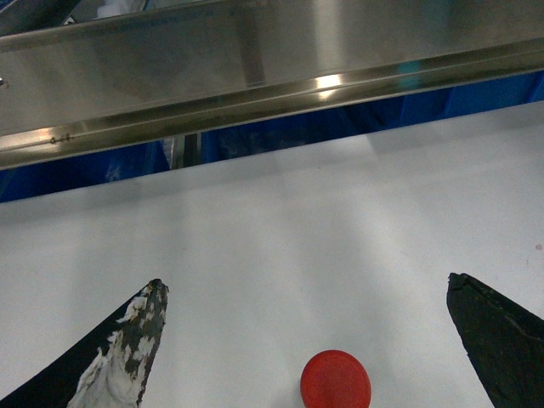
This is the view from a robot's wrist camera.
You're trying to reach the red button. Move left or right? right
From the tips of the fingers, how far forward along the approach axis is the red button? 3.7 cm
